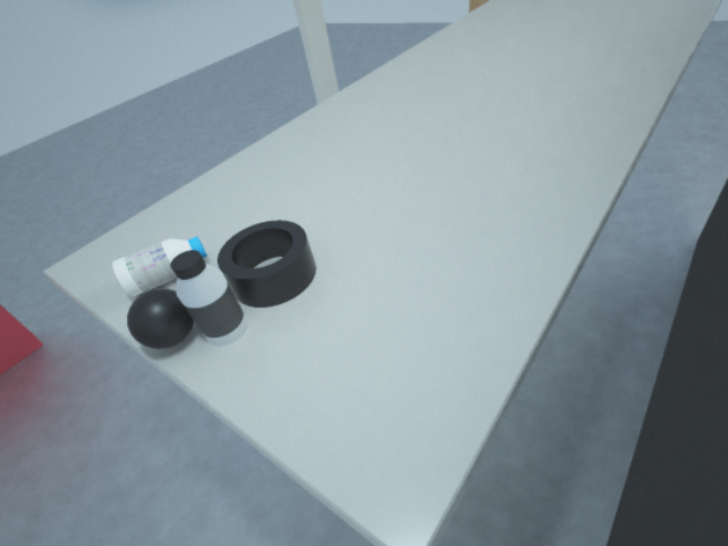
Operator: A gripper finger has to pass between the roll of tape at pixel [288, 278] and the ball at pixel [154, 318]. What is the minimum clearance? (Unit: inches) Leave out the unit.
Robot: 1.9
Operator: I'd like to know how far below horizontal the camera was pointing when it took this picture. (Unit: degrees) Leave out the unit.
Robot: 42
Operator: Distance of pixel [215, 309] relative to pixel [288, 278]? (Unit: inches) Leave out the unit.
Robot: 3.5
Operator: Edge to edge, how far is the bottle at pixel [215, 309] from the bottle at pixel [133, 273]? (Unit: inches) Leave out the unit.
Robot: 3.8
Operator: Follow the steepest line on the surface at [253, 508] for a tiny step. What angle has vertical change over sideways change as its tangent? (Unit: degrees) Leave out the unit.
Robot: 0
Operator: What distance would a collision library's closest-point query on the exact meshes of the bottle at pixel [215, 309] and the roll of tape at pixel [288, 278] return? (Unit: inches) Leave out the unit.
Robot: 0.5
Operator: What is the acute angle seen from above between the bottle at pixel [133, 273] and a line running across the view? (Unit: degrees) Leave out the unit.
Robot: 28
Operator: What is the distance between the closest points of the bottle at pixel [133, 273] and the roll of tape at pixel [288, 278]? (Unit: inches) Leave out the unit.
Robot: 1.8
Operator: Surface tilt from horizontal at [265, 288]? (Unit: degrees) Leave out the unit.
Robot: 90
